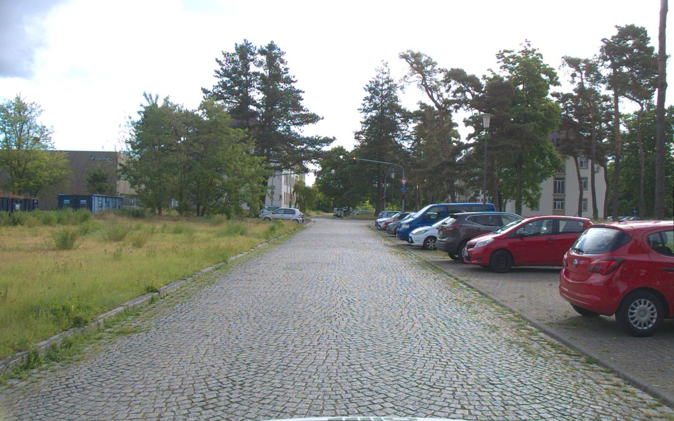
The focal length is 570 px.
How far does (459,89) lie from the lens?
168ft

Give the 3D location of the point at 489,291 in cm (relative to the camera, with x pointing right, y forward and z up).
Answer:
(305, 1174, -167)

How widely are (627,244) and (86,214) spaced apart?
3196 cm

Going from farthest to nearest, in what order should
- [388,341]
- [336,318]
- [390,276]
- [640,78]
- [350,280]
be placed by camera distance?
[640,78] → [390,276] → [350,280] → [336,318] → [388,341]

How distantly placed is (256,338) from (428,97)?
2525 inches

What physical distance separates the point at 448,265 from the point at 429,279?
4.50 meters

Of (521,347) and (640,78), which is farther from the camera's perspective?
(640,78)

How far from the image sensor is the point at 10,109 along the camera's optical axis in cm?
7042

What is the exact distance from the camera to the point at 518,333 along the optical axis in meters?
7.94

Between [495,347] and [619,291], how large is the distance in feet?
7.13

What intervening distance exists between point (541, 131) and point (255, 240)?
146ft

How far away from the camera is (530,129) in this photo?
58735 mm

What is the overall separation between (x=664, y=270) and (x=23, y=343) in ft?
25.8

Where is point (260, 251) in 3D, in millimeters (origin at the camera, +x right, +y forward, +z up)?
(-3160, 21930, -1642)

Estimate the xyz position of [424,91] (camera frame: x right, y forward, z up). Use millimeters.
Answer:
(9541, 65675, 12758)

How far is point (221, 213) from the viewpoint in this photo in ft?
156

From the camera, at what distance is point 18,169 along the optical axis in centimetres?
7081

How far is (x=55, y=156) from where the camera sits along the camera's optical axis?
248 ft

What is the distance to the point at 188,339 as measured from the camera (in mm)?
6998

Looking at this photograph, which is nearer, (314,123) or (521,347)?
(521,347)

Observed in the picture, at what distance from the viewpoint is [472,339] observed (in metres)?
6.94

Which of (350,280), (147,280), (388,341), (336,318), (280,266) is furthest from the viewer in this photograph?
(280,266)

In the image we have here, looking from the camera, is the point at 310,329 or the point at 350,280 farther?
the point at 350,280
